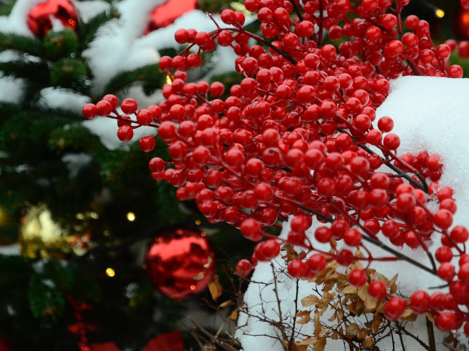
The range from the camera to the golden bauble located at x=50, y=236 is 69 cm.
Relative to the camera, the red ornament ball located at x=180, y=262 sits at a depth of 61 cm.
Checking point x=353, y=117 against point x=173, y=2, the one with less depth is point x=353, y=117.
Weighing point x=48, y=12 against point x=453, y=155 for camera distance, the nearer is point x=453, y=155.
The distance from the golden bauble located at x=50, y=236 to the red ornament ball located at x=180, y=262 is 17 cm.
